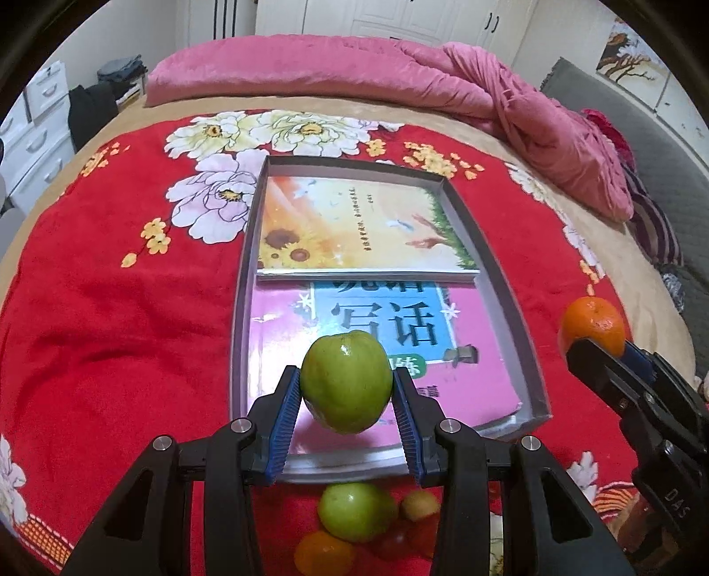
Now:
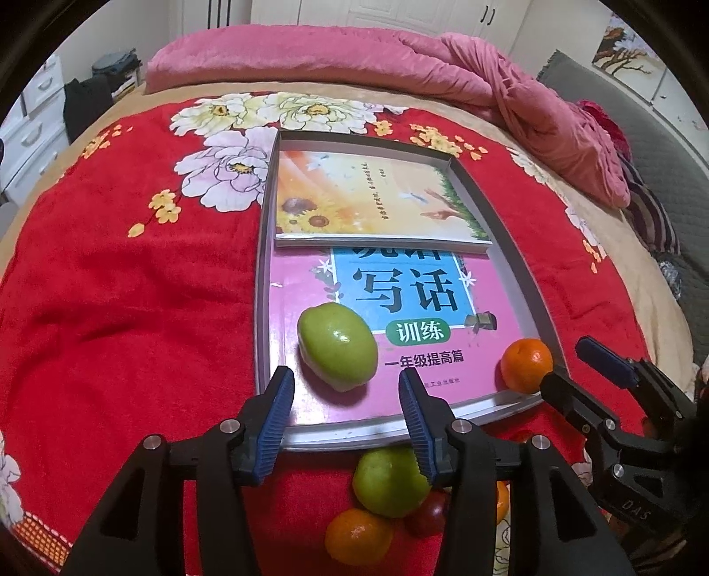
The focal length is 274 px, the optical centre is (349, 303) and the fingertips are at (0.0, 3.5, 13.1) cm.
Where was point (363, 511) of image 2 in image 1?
[328, 535]
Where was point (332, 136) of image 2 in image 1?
[321, 160]
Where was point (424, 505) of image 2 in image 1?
[388, 532]
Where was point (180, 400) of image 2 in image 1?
[170, 422]
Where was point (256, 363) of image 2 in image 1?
[232, 395]
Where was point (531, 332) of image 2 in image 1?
[513, 364]
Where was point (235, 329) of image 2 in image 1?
[218, 361]
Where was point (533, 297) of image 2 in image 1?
[517, 328]
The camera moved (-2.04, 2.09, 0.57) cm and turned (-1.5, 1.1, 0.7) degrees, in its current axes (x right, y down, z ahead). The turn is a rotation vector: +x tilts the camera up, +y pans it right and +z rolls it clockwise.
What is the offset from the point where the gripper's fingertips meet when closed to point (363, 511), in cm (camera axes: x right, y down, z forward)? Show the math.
Same point in image 1: (328, 535)
Lens distortion: too large to triangulate
Depth ≈ 11.9 cm
Right of the camera ≈ 0.8 cm
Down from the camera ≈ 11.5 cm
From the fingertips = (right, down, depth) - fingertips = (0.8, 11.5, 11.9) - (0.0, 3.5, 13.1) = (0.8, 8.0, -1.2) cm
Between the fingers? no
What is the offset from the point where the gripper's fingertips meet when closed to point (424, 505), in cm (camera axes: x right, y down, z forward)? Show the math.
Same point in image 1: (388, 532)
Lens distortion: too large to triangulate
Depth ≈ 12.6 cm
Right of the camera ≈ 4.5 cm
Down from the camera ≈ 12.0 cm
From the fingertips = (right, down, depth) - fingertips = (4.5, 12.0, 12.6) - (0.0, 3.5, 13.1) = (4.5, 8.5, -0.5) cm
Between the fingers? no
